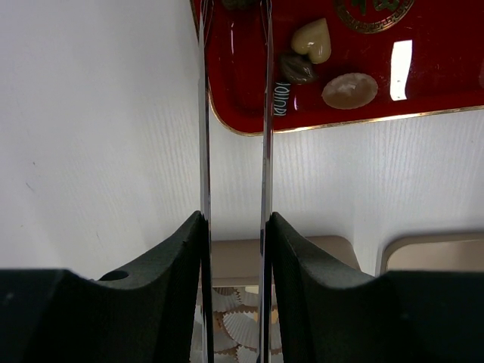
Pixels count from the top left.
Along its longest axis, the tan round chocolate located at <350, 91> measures 0.036 m.
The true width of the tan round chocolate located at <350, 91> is 0.024 m.
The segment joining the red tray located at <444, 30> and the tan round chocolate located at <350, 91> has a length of 0.073 m.
